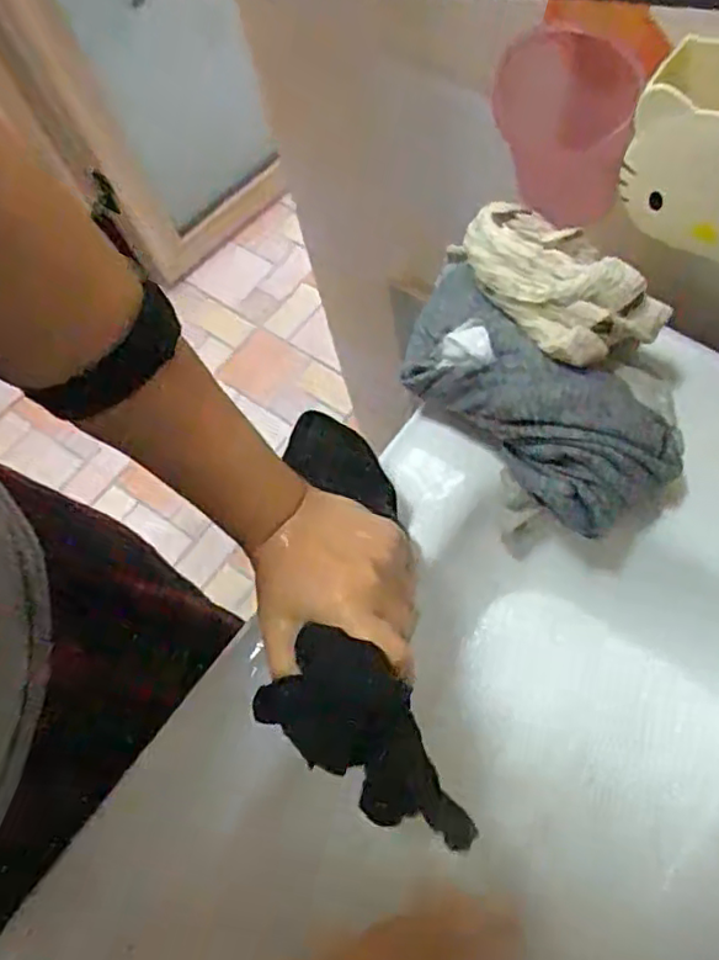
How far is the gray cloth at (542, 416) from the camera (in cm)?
48.1
